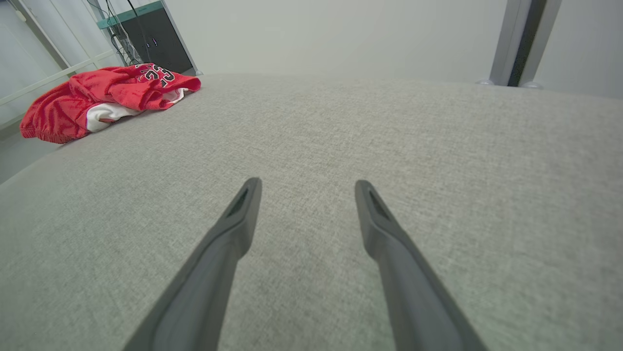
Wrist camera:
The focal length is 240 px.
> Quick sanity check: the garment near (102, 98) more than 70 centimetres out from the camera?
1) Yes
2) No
2
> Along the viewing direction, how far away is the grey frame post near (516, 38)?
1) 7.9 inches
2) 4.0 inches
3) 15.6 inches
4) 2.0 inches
3
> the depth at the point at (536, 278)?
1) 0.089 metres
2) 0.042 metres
1
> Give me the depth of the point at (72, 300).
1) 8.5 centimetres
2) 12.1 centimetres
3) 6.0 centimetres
2
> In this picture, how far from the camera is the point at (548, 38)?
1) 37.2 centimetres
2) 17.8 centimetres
1
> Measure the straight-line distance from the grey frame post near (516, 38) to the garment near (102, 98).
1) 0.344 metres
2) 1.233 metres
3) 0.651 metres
3
